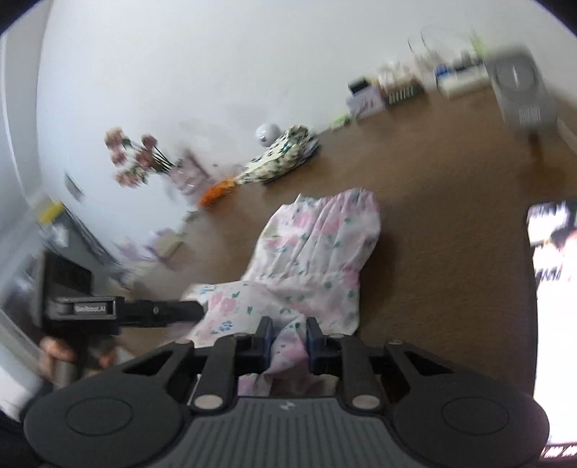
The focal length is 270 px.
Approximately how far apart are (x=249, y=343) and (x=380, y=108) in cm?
71.1

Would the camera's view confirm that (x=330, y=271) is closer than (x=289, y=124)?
Yes

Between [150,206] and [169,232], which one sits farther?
[150,206]

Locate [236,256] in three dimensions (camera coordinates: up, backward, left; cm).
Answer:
(0.6, -41.9, 7.9)

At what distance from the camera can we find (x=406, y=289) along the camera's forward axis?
169 mm

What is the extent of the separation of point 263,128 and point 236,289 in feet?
2.501

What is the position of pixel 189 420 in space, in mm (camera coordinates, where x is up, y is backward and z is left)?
(-36, -49, 22)

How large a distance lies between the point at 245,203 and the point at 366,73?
513 mm

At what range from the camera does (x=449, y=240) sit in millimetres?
172

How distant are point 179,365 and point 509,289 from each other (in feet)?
0.546

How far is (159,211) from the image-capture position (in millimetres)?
1616

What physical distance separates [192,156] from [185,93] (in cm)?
31.7

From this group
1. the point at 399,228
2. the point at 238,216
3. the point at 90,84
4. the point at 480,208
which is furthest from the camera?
the point at 90,84

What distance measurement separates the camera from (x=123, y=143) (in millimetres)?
851

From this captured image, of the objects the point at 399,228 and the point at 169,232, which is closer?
the point at 399,228

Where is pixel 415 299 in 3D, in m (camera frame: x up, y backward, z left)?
(-0.025, -0.159, -0.083)

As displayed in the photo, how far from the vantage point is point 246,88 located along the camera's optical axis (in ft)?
2.579

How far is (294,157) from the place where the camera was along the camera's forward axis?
582 mm

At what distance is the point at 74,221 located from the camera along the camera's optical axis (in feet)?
8.560

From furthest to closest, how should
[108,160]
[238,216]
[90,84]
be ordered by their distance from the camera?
[108,160] → [90,84] → [238,216]

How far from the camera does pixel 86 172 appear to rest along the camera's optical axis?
1.710m

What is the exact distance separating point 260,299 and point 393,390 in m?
0.104

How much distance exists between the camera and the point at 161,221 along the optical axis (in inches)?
66.79
